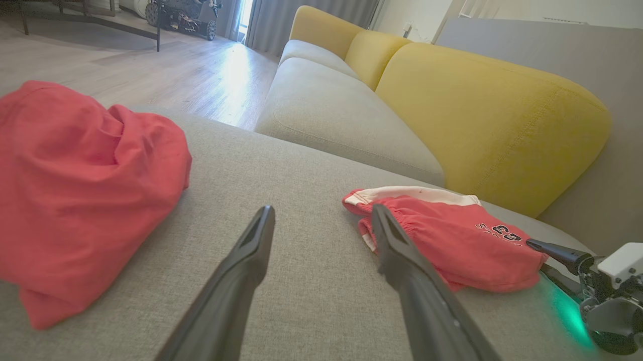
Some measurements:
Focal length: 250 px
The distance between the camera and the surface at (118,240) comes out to 150mm.
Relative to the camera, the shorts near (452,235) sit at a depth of 247mm.
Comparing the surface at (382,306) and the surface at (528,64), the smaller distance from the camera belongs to the surface at (382,306).
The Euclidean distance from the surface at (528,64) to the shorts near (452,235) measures 1143mm.
